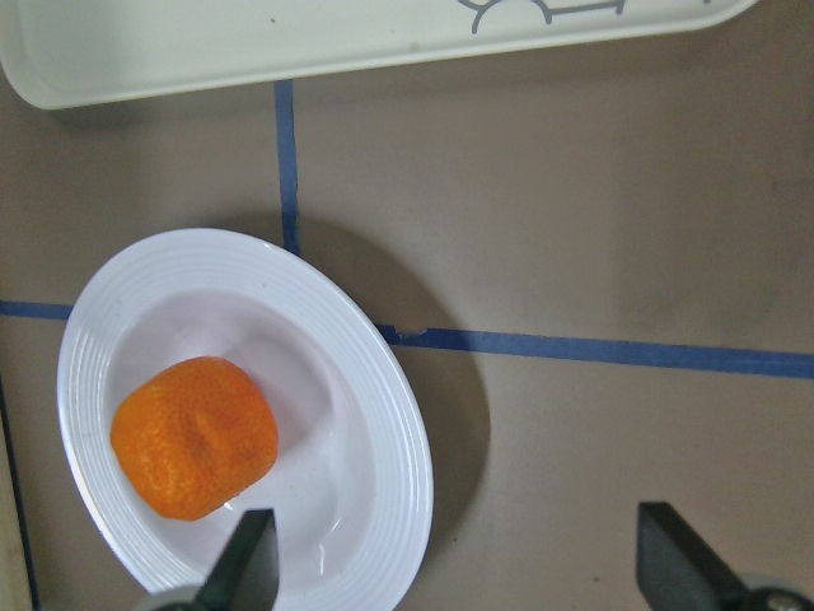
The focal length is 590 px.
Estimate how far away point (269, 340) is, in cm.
29.8
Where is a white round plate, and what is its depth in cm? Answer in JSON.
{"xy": [187, 293], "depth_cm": 29.4}
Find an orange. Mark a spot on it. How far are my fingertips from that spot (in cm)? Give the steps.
Where the fingertips would meet: at (453, 518), depth ≈ 16.0 cm
Orange: at (193, 435), depth ≈ 27.1 cm
Ahead = object depth − fingertip depth = 27.1 − 16.0 = 11.1 cm
Right of the fingertips ≈ -11.1 cm
Down from the fingertips ≈ 0.2 cm
Straight-line distance = √(ahead² + right² + down²) = √(11.1² + (-11.1)² + 0.2²) = 15.7 cm
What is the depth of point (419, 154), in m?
0.262
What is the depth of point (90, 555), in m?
0.408
